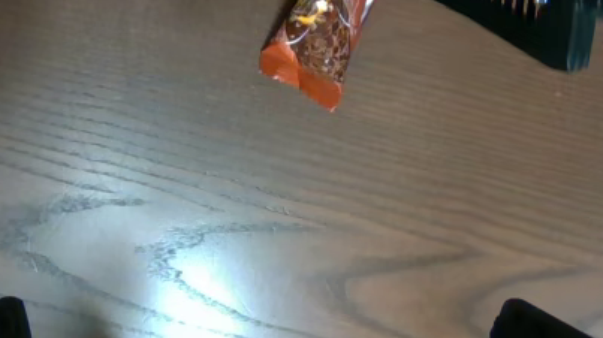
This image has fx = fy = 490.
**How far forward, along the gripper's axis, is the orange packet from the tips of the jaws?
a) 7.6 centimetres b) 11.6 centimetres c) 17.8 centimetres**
c

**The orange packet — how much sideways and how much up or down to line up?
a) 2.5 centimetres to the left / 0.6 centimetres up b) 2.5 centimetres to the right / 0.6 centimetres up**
b

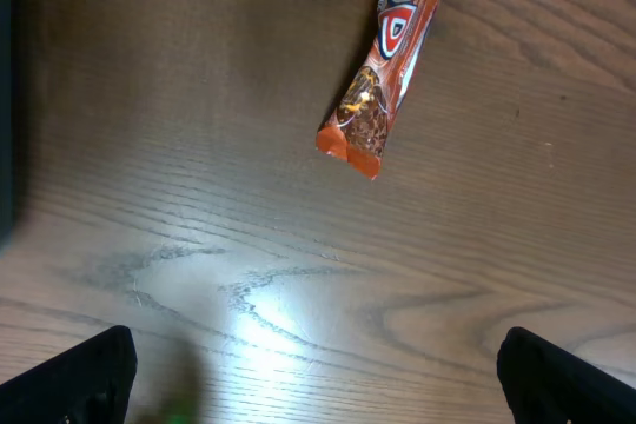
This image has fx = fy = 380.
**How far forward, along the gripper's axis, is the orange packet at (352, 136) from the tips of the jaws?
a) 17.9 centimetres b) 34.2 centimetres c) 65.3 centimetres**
a

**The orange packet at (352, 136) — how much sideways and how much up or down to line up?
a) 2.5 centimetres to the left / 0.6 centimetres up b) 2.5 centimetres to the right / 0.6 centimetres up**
b

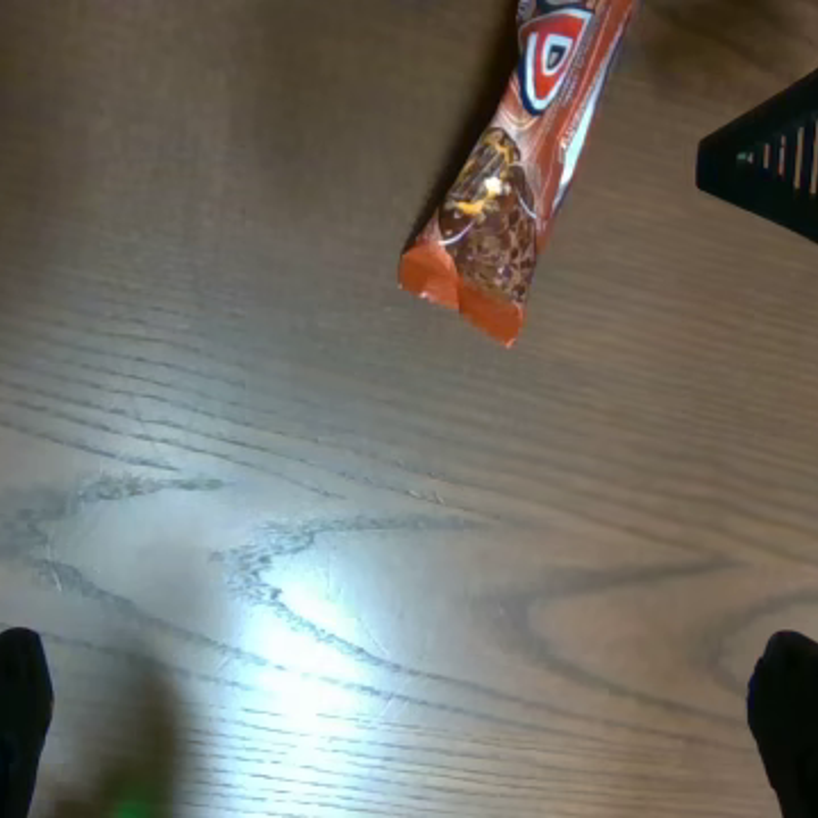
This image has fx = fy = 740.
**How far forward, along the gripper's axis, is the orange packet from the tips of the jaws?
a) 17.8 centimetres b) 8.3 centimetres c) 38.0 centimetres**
a

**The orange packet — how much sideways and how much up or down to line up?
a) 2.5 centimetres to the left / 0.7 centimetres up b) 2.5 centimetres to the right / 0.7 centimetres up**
b

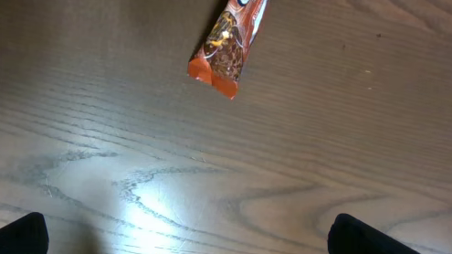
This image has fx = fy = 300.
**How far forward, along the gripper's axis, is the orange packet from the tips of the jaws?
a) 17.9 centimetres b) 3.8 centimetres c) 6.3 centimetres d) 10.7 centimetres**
a

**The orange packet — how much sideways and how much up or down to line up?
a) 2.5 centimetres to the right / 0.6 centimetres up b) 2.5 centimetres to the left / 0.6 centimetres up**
a

